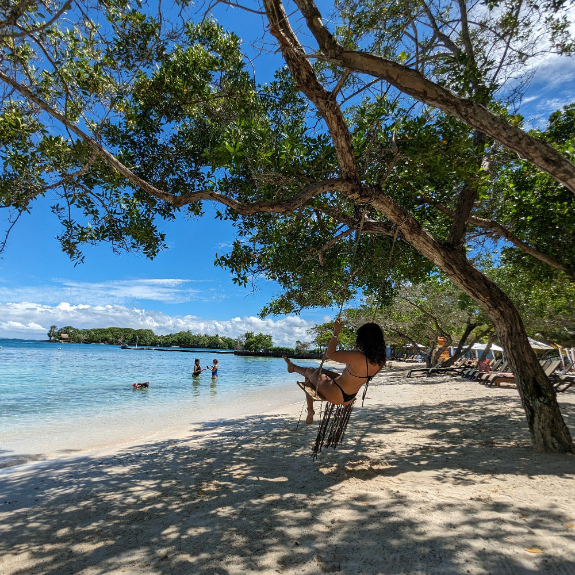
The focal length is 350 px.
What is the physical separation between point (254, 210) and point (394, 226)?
1.72 meters

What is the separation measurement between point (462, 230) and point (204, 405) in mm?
10587

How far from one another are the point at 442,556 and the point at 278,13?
4226 mm

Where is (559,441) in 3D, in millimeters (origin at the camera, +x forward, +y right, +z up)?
(4266, 3334, -1890)

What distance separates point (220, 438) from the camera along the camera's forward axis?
21.5 ft

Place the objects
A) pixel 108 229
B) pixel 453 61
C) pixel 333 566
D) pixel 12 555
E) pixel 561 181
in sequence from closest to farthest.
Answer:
pixel 333 566, pixel 12 555, pixel 561 181, pixel 453 61, pixel 108 229

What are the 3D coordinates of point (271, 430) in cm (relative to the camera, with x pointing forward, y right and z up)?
(702, -33, -288)

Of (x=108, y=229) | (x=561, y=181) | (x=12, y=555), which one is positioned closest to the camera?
(x=12, y=555)

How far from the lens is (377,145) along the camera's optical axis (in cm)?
435

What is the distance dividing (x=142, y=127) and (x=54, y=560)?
216 inches

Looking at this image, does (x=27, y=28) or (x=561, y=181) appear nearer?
(x=561, y=181)

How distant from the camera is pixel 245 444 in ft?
19.3

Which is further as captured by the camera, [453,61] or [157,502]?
[453,61]

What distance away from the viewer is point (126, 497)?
355 cm

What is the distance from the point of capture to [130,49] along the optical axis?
15.4 ft

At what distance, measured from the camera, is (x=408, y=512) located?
8.86ft

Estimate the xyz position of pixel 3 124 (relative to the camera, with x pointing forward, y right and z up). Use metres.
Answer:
(4.50, -3.67, 2.11)

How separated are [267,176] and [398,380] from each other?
17757mm

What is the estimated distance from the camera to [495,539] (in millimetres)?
2256

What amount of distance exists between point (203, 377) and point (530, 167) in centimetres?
2271

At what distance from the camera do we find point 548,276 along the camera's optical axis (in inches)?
251

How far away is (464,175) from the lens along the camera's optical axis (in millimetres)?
4273
